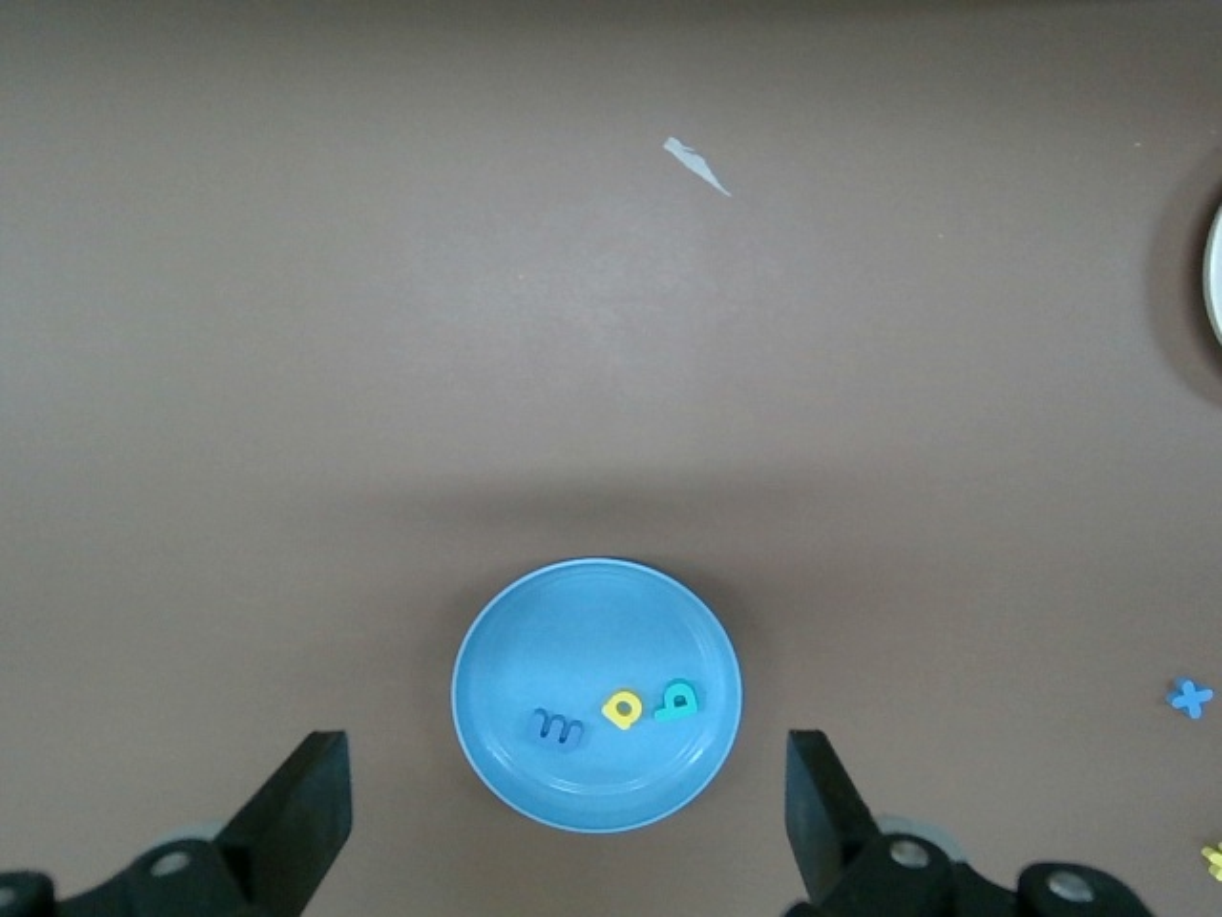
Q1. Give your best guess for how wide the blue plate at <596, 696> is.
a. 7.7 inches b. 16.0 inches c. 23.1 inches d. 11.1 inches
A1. a

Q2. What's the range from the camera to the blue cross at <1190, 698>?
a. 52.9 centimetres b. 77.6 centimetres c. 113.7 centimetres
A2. a

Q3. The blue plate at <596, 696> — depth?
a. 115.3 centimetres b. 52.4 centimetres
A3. b

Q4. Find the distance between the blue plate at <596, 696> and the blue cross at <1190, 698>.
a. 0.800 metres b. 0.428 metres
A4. b

